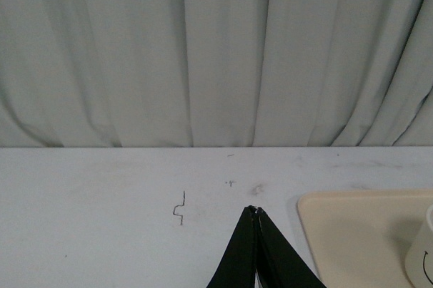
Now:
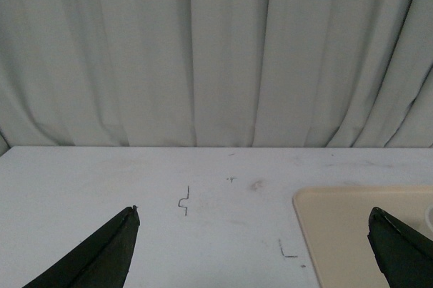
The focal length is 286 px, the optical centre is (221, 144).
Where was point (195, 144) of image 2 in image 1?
[191, 144]
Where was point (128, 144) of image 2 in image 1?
[121, 144]
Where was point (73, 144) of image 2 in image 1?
[62, 145]
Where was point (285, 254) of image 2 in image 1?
hidden
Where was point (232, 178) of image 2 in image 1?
[231, 182]
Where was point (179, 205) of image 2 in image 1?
[174, 213]
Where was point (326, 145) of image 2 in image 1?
[331, 144]
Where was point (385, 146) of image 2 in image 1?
[394, 144]
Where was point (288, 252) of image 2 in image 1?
hidden
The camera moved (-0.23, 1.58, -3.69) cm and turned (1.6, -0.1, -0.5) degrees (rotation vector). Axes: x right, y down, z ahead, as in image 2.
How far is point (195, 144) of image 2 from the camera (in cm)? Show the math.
Same point in image 1: (191, 144)
Lens distortion: small
Without the rotation = (191, 144) rotated by (-1.6, 0.1, 0.5) degrees = (191, 152)
Shift in y = 152 - 144 = 8 px, too small to triangulate
Depth ≈ 59.0 cm
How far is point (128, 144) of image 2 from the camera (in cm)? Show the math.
Same point in image 1: (121, 144)
Lens distortion: small
Without the rotation = (121, 144) rotated by (-1.6, 0.1, 0.5) degrees = (121, 151)
Shift in x = 121 - 128 = -7 px, too small to triangulate
Depth ≈ 59.1 cm
